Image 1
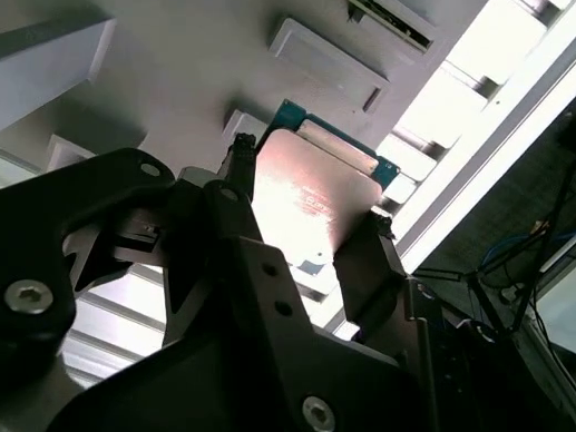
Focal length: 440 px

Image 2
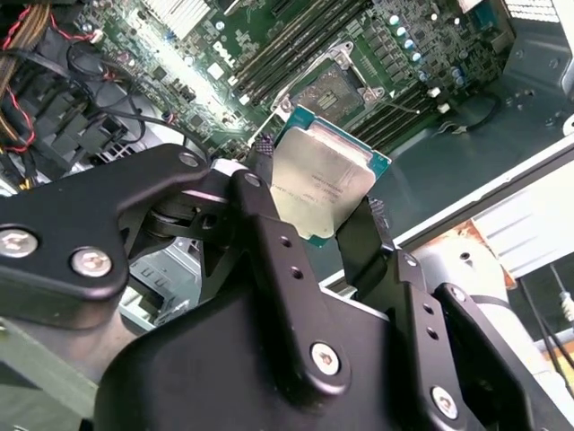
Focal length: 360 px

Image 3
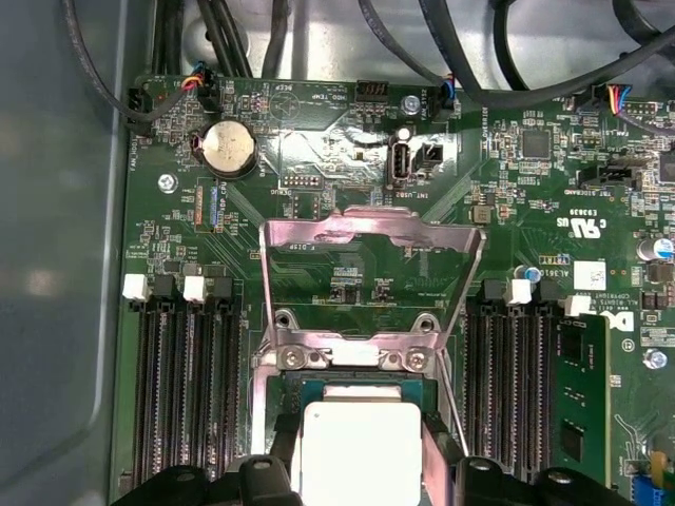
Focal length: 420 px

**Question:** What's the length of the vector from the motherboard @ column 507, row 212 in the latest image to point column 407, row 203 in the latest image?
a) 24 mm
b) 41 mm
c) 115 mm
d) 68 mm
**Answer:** b) 41 mm

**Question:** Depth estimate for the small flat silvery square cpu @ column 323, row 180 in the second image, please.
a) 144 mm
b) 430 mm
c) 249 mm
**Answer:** a) 144 mm

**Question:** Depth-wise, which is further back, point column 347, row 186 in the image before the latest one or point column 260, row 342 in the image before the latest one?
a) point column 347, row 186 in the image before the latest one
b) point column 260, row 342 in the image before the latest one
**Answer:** a) point column 347, row 186 in the image before the latest one

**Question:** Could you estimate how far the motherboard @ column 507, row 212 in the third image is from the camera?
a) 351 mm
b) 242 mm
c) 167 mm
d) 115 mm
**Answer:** c) 167 mm

